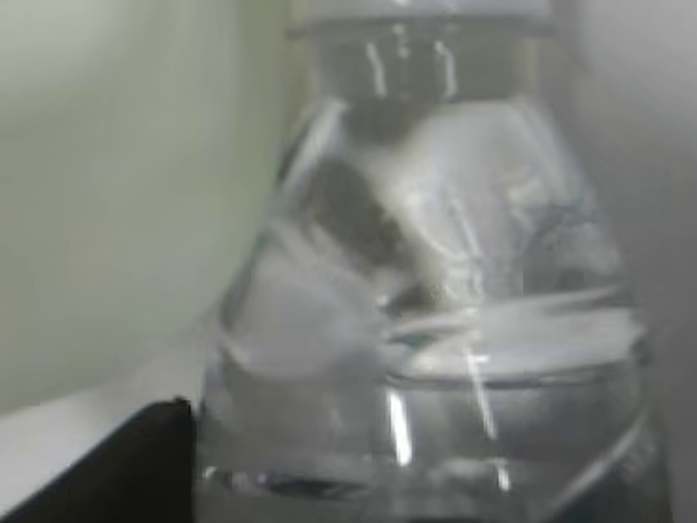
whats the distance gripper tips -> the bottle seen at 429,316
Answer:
About 3.2 centimeters
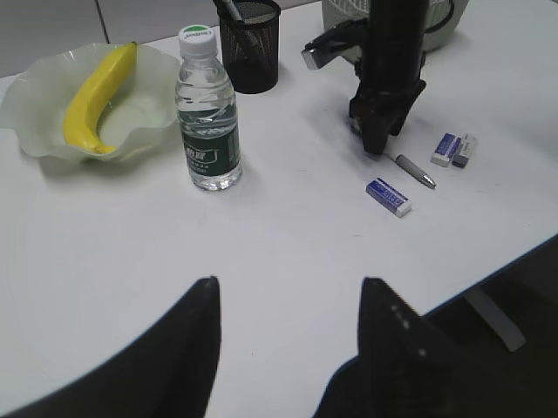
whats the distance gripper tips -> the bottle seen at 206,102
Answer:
About 30.7 centimeters
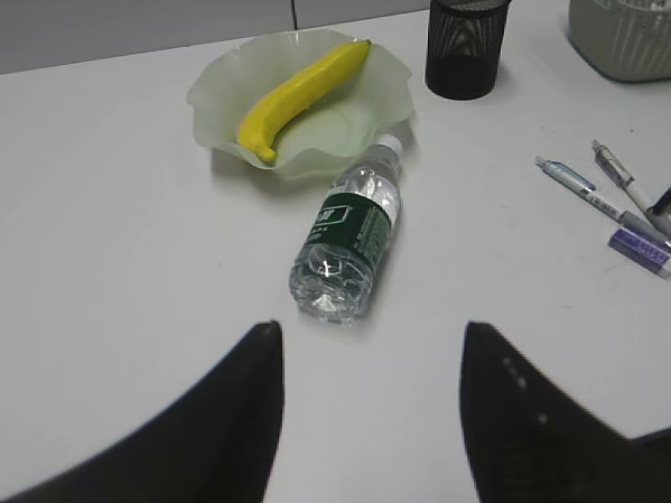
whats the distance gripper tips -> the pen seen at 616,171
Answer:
About 44.9 centimeters
